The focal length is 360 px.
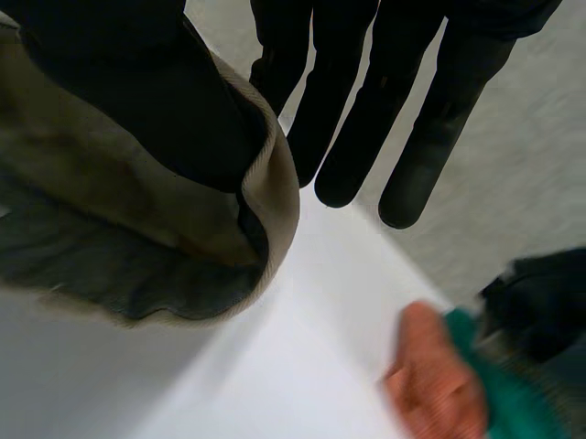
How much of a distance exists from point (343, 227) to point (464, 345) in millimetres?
227

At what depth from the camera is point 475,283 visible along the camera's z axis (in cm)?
65.8

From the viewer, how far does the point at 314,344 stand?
26.9 centimetres

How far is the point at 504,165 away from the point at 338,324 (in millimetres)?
457

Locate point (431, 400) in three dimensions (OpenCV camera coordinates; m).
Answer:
(0.108, 0.140, 0.272)

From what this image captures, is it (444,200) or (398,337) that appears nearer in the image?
(398,337)

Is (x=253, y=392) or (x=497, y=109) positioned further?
(x=497, y=109)

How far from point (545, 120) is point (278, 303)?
545 mm

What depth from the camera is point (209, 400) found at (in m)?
0.176

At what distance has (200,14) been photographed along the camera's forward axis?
67.4 cm

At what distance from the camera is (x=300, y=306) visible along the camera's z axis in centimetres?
29.0

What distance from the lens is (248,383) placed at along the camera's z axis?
0.201 m

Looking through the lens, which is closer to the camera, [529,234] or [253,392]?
[253,392]

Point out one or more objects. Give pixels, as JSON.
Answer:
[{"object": "hem", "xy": [265, 173]}]

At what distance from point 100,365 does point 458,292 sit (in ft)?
2.162

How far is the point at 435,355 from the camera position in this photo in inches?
11.41

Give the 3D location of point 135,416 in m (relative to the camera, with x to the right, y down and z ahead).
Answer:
(-0.064, 0.083, 0.148)

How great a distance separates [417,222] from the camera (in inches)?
25.98
